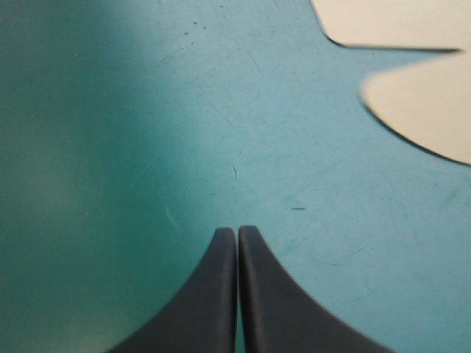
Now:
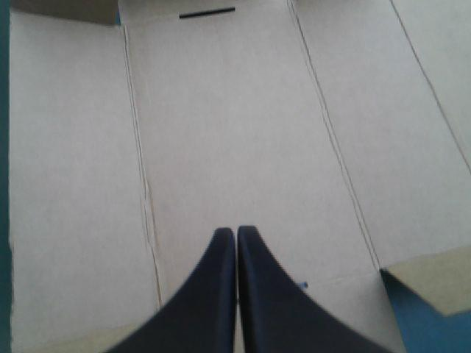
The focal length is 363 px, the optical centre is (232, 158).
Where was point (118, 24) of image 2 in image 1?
out of view
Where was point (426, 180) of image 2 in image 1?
out of view
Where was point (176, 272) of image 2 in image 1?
[200, 189]
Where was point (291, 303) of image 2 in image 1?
on the gripper
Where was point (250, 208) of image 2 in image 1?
[281, 121]
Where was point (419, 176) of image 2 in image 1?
out of view
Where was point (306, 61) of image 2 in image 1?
out of view
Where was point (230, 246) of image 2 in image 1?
on the gripper
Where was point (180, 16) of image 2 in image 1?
out of view
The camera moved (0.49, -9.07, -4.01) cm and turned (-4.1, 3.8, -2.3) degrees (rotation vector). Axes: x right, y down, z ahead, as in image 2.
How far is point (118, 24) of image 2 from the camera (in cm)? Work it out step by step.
Same point in image 1: out of view, so can't triangulate
Estimated depth ≈ 37.5 cm
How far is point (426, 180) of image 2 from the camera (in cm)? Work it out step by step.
Same point in image 1: out of view, so can't triangulate
Estimated depth ≈ 32.8 cm
